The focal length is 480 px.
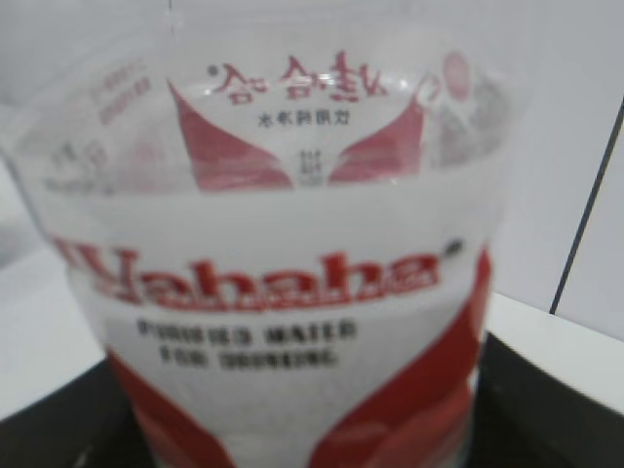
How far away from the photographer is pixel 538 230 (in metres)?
0.336

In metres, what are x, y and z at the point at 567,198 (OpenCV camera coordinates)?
(0.167, -0.012, 0.317)

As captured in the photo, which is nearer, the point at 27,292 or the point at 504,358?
the point at 504,358

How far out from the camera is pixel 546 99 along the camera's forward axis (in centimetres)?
30.3

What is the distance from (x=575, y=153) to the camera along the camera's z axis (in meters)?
0.305

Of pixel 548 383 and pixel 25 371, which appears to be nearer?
pixel 548 383

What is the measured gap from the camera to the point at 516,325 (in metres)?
0.343

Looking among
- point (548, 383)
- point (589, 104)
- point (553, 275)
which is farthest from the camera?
point (553, 275)

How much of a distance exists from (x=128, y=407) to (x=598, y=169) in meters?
0.312

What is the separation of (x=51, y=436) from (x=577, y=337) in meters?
0.351

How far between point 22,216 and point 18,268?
0.304 feet

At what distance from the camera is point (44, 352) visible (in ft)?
1.008

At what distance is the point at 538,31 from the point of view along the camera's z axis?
0.292 metres

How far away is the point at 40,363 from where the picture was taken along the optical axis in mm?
299

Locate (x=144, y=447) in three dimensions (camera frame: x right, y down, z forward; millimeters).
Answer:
(-27, 37, 77)

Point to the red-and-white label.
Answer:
(293, 293)

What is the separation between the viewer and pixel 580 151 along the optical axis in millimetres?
303

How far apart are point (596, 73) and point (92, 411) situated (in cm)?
31.1
